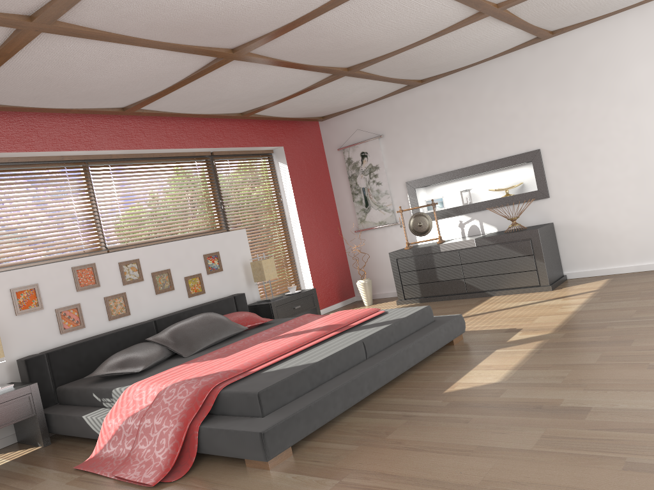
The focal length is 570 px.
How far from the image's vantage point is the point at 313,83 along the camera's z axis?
531cm

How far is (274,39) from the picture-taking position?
390cm

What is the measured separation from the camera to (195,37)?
350cm

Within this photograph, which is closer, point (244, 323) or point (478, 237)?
point (244, 323)

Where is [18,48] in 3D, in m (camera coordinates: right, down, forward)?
(-1.71, -1.10, 3.15)

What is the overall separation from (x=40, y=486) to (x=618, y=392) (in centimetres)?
296

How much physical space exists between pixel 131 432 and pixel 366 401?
4.31ft

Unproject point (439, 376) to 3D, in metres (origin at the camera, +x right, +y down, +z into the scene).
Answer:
(0.68, 0.80, 3.45)

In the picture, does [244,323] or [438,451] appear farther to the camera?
[244,323]

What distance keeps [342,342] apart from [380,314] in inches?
30.0

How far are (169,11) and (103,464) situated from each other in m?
2.47

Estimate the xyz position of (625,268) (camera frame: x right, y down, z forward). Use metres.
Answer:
(2.89, 0.23, 5.48)

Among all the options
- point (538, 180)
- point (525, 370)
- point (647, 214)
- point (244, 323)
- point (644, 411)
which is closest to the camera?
point (644, 411)

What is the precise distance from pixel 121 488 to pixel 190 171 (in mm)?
3756

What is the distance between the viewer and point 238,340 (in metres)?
4.44

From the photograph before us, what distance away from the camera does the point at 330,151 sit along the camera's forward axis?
7.41m

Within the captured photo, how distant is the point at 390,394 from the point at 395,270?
3202 millimetres

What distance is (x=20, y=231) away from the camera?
4502mm

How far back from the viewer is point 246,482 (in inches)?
98.5

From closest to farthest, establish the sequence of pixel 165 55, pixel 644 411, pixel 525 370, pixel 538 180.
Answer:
pixel 644 411
pixel 525 370
pixel 165 55
pixel 538 180

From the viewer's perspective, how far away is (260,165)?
672 cm

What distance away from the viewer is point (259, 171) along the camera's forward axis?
6.80 metres

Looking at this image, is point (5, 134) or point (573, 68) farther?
point (573, 68)
